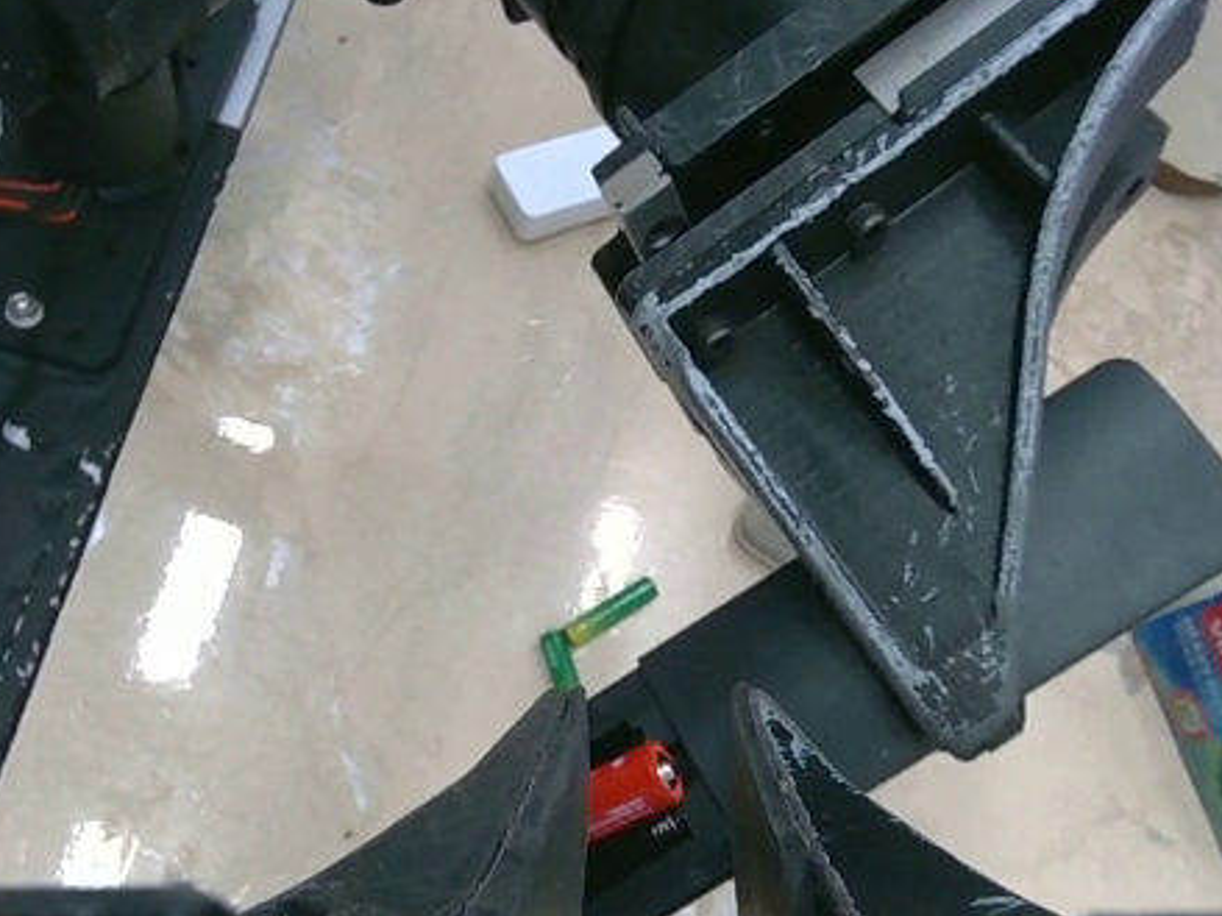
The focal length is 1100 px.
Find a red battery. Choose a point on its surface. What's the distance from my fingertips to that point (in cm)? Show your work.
Where the fingertips would meet: at (657, 711), depth ~ 14.9 cm
Red battery: at (636, 786), depth ~ 17.3 cm
Forward = object depth - fingertip depth = 17.3 - 14.9 = 2.4 cm
Right of the fingertips ~ -0.4 cm
Down from the fingertips ~ 1.5 cm
Straight-line distance = sqrt(forward**2 + right**2 + down**2) = sqrt(2.4**2 + (-0.4)**2 + 1.5**2) = 2.9 cm
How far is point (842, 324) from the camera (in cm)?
17.3
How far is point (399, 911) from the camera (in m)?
0.07
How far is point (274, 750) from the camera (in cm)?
40.2
